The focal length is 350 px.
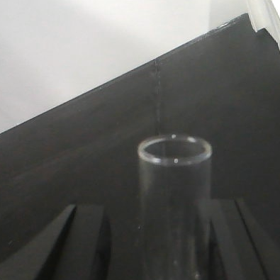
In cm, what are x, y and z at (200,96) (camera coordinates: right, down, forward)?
(7.7, -5.4, 43.5)

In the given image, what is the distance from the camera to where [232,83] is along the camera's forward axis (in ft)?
1.381

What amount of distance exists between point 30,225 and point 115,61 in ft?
0.976

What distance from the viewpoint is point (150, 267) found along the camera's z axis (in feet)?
0.371

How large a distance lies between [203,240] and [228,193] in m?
0.204

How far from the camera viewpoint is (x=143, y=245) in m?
0.297

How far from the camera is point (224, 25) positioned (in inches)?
21.36

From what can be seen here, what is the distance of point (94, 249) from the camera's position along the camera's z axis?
0.087 meters

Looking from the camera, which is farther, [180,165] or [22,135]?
[22,135]

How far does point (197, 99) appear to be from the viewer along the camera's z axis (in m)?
0.435

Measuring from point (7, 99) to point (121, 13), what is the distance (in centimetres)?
25.6

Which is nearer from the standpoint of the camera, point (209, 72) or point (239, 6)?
point (209, 72)

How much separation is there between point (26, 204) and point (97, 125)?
0.149m

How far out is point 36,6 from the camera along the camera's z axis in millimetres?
537

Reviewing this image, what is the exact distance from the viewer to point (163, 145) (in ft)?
0.366

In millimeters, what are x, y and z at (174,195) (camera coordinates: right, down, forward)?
(10, 17, 104)

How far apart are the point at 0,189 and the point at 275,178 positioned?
15.91 inches

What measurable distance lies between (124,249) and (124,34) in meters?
0.362

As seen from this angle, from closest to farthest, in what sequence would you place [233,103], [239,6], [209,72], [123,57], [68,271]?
[68,271] → [233,103] → [209,72] → [239,6] → [123,57]

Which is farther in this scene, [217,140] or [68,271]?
[217,140]

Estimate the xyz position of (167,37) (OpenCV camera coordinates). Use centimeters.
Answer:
(4.5, -16.4, 55.6)

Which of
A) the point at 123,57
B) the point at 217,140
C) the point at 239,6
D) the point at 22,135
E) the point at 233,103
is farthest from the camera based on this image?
the point at 22,135

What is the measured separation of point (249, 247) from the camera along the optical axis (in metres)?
0.085
